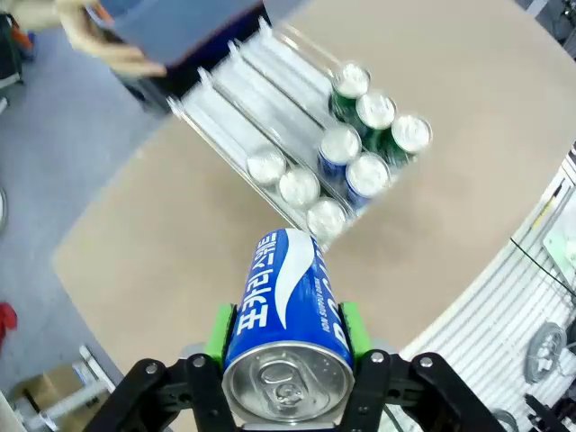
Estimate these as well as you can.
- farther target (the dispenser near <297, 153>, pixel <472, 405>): the dispenser near <297, 153>
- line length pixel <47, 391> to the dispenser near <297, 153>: 1629 millimeters
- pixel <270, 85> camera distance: 542 millimeters
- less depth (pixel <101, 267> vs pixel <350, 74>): pixel <350, 74>
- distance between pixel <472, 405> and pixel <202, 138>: 558 millimeters
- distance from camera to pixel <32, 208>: 1583 millimeters
